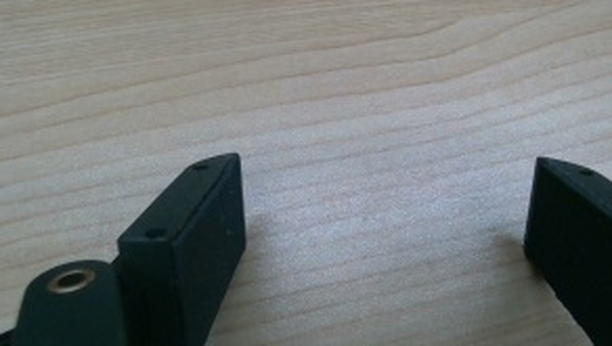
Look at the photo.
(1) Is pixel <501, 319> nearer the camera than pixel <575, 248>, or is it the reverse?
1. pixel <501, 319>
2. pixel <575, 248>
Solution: 2. pixel <575, 248>
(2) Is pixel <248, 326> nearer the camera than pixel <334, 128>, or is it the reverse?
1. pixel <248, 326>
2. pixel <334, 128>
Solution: 1. pixel <248, 326>
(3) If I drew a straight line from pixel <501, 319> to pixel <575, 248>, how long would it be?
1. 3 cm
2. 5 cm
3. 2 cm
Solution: 1. 3 cm
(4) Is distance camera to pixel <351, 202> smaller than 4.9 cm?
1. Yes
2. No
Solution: 2. No
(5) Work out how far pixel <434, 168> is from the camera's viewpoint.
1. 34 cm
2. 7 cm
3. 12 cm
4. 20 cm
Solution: 3. 12 cm
